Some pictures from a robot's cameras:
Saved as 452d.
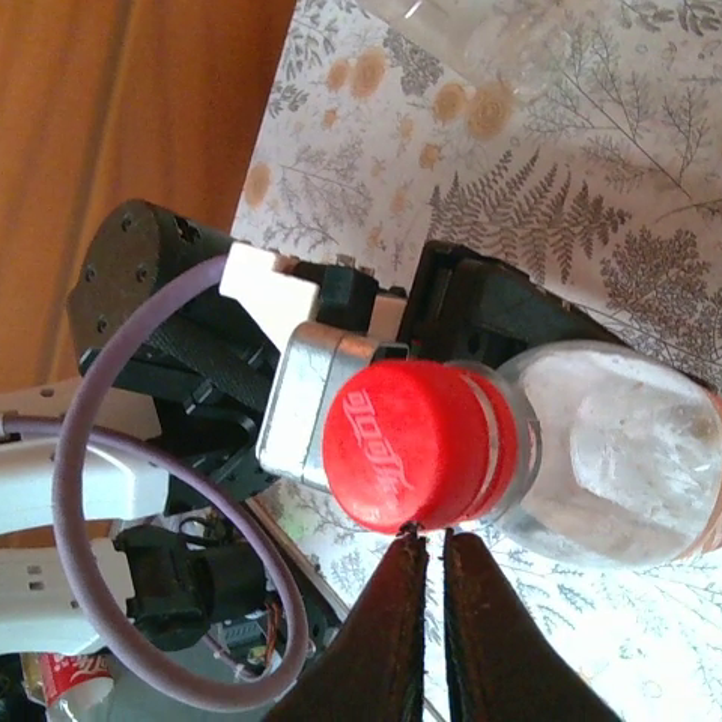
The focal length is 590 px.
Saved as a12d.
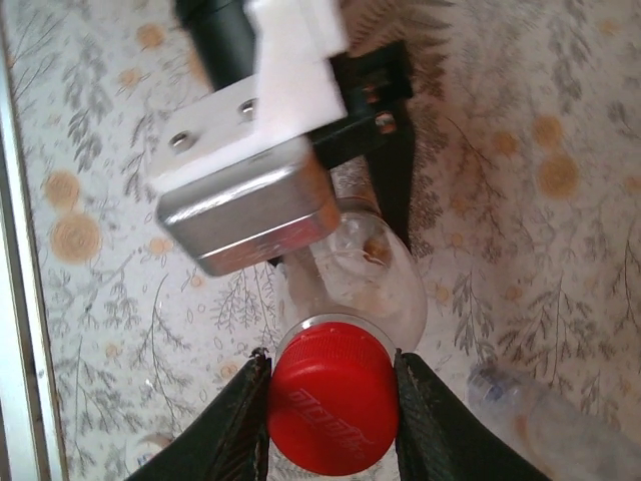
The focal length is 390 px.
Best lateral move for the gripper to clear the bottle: left.
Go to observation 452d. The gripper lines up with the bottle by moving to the right.
